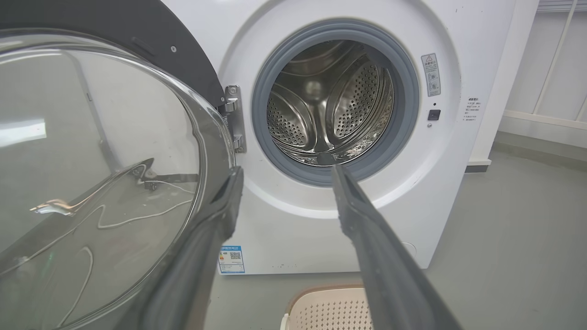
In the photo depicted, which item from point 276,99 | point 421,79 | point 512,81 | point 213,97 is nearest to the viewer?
point 213,97

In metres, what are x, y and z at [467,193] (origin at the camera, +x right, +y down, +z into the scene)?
(0.812, 0.161, 1.017)

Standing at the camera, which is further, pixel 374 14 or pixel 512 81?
pixel 512 81

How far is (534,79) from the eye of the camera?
4.363 feet

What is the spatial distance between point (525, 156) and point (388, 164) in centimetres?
147.1

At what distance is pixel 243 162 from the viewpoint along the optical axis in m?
0.51

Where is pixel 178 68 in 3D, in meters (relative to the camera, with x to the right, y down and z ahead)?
(-0.150, -0.119, 0.298)

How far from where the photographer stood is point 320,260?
62.2 centimetres

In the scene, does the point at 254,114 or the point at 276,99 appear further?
the point at 276,99

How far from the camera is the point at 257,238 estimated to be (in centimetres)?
58.2

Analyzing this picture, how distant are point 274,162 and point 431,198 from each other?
0.39 metres

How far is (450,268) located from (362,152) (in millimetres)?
491

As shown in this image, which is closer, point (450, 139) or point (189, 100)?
point (189, 100)

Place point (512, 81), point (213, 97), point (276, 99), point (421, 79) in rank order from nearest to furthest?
point (213, 97) → point (421, 79) → point (276, 99) → point (512, 81)

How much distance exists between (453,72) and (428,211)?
0.33m

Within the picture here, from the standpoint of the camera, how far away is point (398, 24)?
389 millimetres

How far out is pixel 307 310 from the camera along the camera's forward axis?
487 millimetres

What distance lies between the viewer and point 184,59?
305mm

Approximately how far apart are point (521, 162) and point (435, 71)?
53.42 inches

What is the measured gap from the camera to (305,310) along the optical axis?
0.48 m

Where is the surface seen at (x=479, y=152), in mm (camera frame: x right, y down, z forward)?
(971, -29, 1138)

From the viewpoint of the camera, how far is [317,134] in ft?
2.89

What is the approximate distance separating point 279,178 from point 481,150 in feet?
3.90
